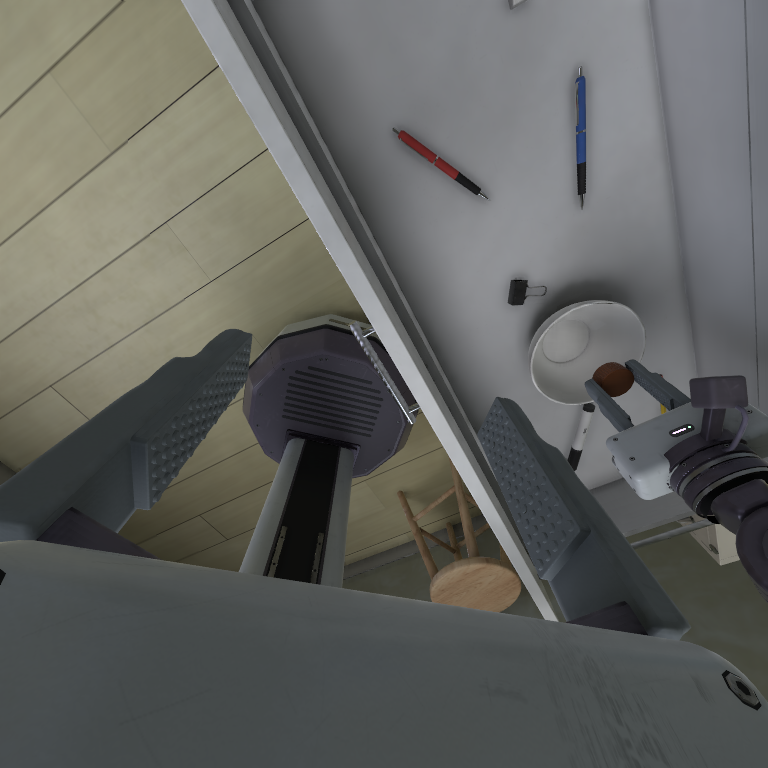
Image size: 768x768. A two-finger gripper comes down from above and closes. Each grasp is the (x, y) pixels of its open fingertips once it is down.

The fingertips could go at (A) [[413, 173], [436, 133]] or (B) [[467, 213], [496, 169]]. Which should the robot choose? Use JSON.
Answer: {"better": "A", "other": "off_balance"}

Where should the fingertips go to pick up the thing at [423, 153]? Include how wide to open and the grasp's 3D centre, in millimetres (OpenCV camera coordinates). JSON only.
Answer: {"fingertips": [[435, 180], [451, 151]], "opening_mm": 34, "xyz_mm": [71, -260, 405]}

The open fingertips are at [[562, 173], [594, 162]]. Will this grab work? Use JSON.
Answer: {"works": true}

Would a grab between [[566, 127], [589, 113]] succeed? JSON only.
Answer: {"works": true}

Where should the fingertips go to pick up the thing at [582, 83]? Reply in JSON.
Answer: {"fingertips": [[565, 148], [591, 140]]}

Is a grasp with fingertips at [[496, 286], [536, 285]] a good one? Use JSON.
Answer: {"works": true}

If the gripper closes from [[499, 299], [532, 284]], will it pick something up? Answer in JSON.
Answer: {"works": true}

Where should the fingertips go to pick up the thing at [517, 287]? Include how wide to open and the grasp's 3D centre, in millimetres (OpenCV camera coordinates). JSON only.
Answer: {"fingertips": [[502, 291], [529, 290]], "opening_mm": 39, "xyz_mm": [184, -129, 474]}

